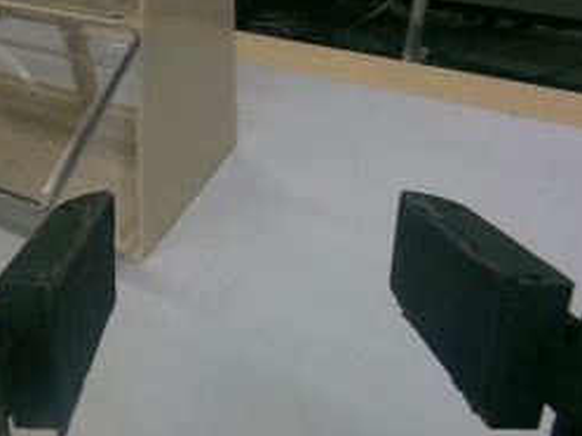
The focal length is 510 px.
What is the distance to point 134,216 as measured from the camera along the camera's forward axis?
29.8 centimetres

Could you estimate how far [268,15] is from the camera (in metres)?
1.951

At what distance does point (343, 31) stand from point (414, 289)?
1.978 m

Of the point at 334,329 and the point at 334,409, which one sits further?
the point at 334,329

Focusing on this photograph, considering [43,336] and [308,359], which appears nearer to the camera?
[43,336]

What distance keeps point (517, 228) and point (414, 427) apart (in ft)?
0.481

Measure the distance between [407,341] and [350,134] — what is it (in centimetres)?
17.2

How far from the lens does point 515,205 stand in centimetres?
33.6

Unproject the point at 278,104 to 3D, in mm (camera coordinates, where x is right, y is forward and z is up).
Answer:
(-11, 409, 91)

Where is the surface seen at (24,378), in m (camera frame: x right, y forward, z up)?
(-0.036, 0.065, -0.022)

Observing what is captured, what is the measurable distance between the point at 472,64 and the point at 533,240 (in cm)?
163.7

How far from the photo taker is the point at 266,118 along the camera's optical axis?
0.394m

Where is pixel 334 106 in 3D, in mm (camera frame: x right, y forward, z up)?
(33, 409, 88)

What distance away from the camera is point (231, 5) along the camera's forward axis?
0.969ft

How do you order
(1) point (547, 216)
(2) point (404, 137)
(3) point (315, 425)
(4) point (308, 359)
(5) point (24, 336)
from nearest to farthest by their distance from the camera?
1. (5) point (24, 336)
2. (3) point (315, 425)
3. (4) point (308, 359)
4. (1) point (547, 216)
5. (2) point (404, 137)

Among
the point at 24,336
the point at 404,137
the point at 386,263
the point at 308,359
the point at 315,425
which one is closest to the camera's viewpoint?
the point at 24,336

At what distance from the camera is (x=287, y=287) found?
278 mm

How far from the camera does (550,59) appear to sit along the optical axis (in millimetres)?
1830

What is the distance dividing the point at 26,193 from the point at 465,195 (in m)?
0.260

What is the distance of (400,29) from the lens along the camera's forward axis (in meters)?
1.955

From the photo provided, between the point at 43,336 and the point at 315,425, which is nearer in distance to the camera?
the point at 43,336

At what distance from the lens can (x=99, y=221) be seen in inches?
3.33
